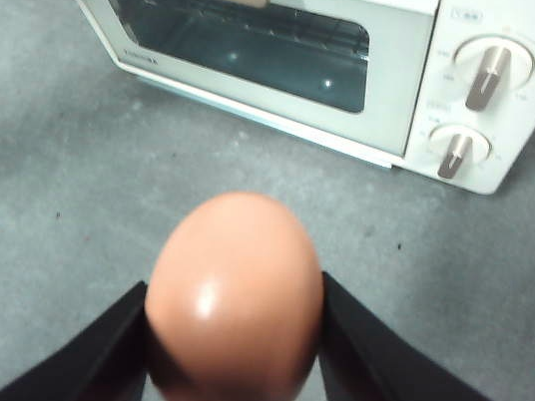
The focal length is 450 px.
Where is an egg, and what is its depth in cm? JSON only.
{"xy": [235, 296], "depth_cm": 8.8}
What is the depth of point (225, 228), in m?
0.098
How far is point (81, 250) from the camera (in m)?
0.403
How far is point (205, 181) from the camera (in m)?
0.412
